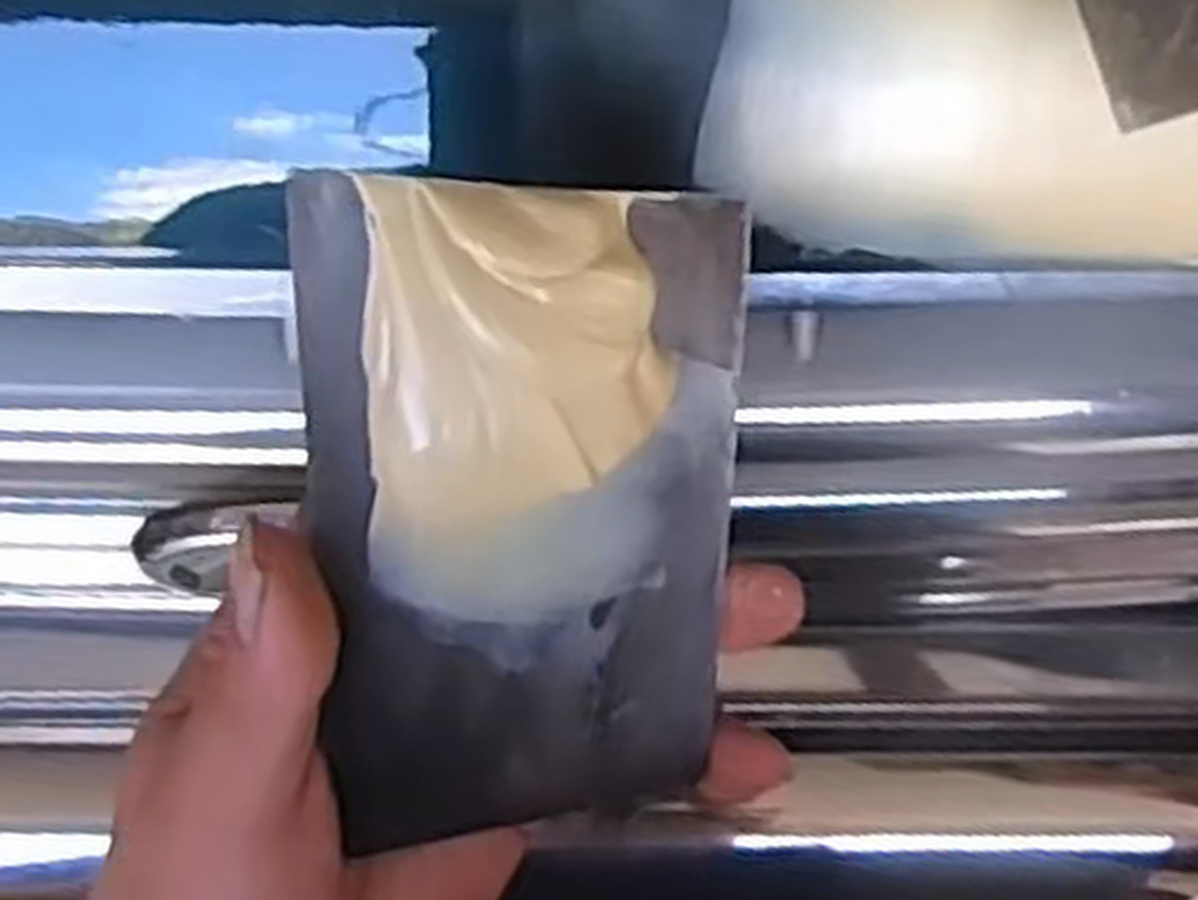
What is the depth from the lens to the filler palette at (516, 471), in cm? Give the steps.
Edge pixels: (516, 186), (516, 825)
Physical size across the line of sight ~ 11.0 cm
Apparent size = 825 - 186 = 639 px
Focal length ~ 1550 px
Distance = focal length * physical size / apparent size = 1550 * 11.0 / 639 = 26.7 cm
